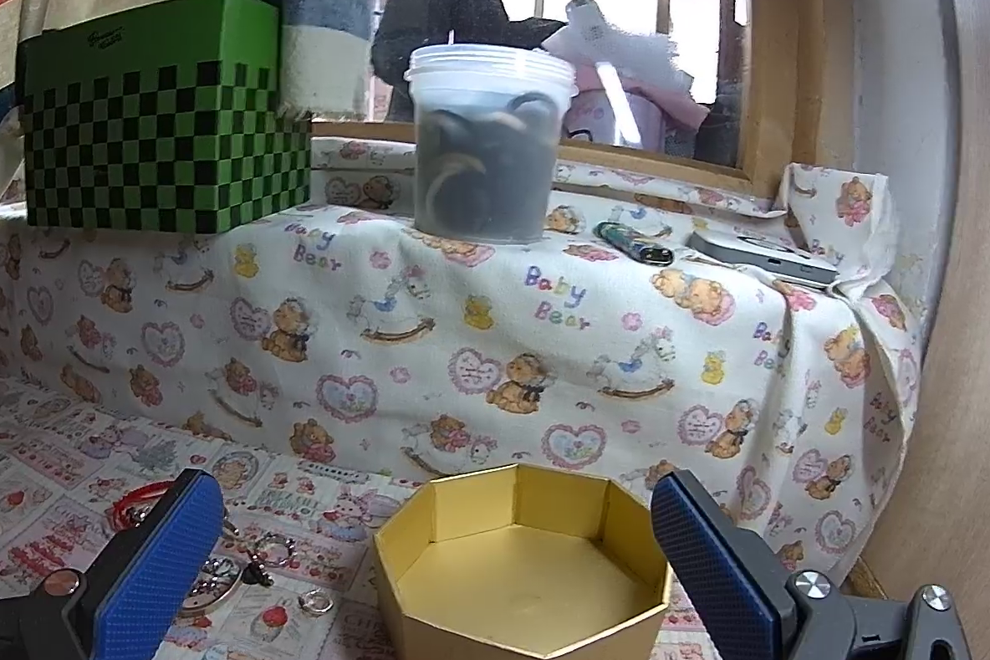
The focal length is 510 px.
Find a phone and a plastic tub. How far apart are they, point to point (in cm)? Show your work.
Phone: at (775, 257), depth ≈ 26.2 cm
Plastic tub: at (492, 106), depth ≈ 24.3 cm
Gap in the image plane ≈ 19.1 cm
Depth gap = 26.2 - 24.3 = 1.9 cm
Straight-line distance = √(gap in the image plane² + depth gap²) = √(19.1² + 1.9²) = 19.2 cm
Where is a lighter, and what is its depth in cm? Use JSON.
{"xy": [622, 238], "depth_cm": 28.7}
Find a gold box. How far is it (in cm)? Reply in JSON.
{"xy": [524, 585], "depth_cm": 21.2}
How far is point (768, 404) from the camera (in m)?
0.247
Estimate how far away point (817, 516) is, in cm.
26.6
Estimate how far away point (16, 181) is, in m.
0.303
